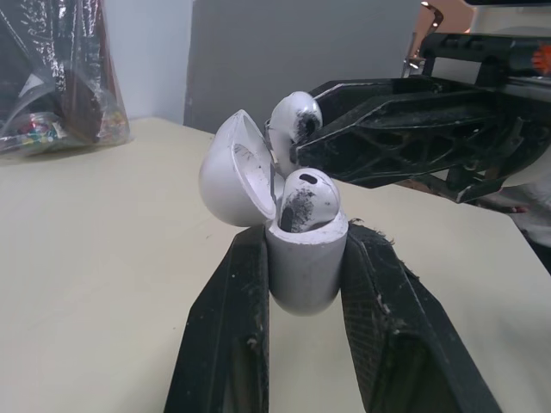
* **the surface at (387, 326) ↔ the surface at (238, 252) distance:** 34 millimetres.
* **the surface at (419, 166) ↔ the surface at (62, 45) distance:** 519 millimetres.
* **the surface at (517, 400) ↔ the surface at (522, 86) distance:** 220 millimetres.
